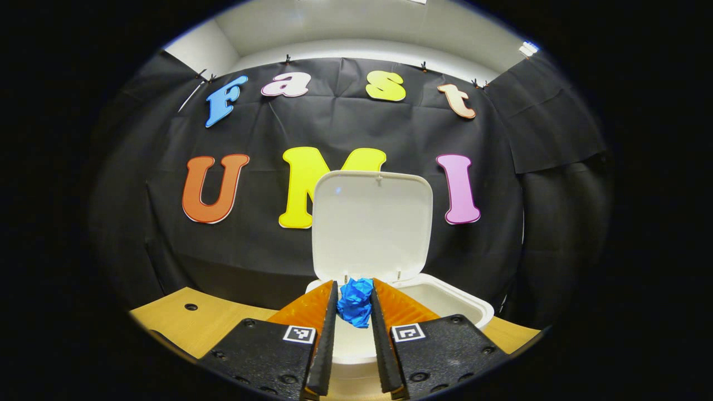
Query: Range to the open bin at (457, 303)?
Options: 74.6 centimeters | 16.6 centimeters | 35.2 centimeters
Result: 16.6 centimeters
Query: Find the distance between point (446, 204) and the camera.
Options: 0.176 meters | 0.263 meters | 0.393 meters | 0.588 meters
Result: 0.588 meters
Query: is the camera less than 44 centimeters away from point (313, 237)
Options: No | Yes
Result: Yes
